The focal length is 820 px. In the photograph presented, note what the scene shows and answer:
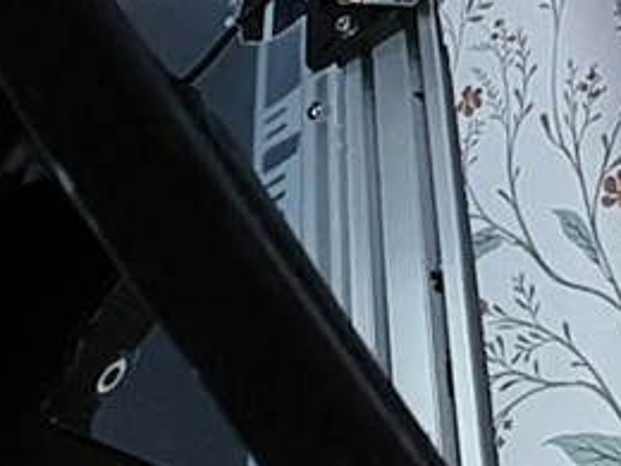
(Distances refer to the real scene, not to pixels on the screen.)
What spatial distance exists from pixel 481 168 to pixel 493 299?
59mm

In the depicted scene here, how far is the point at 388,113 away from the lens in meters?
0.38

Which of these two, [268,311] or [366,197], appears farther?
[366,197]

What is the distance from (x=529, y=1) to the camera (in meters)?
0.34

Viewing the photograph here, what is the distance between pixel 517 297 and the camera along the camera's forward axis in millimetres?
291

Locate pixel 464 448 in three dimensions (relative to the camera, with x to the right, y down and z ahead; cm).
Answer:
(5.5, 7.8, 28.5)

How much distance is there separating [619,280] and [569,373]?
0.119 ft

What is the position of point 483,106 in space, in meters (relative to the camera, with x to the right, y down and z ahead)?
(0.073, -0.054, 0.338)

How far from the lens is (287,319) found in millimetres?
58

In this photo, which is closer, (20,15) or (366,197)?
(20,15)

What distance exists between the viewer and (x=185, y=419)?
0.41 metres

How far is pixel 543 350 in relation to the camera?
275 millimetres

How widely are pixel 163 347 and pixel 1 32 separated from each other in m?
0.40

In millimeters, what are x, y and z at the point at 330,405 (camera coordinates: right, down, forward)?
(1, 12, 58)

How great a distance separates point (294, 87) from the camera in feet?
1.46

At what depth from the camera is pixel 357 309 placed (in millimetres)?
351

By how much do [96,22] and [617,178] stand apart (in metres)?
0.25

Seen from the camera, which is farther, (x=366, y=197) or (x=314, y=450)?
(x=366, y=197)

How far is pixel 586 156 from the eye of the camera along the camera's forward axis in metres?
0.29
